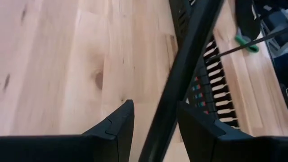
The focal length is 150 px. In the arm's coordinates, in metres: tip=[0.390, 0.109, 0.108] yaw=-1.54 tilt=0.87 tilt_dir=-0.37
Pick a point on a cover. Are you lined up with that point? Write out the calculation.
Cover: pixel (180, 81)
Spot straight below the gripper: (121, 125)
Error right in the picture ≈ 0.012 m
Error up in the picture ≈ 0.019 m
Picture right, in the arm's axes = (cos(yaw), sin(yaw)) = (cos(-1.54), sin(-1.54)) = (0.031, -1.000)
Picture up, in the arm's axes = (-sin(yaw), cos(yaw)) = (1.000, 0.031)
Move = error right × picture right + error up × picture up = 0.012 × (0.031, -1.000) + 0.019 × (1.000, 0.031) = (0.019, -0.011) m
Target = tip + move = (0.390, 0.109) + (0.019, -0.011) = (0.409, 0.098) m
Distance to move = √(0.019² + (-0.011)²) = 0.022 m
Lined up (within 0.02 m)? 0.022 ≥ 0.02, so no
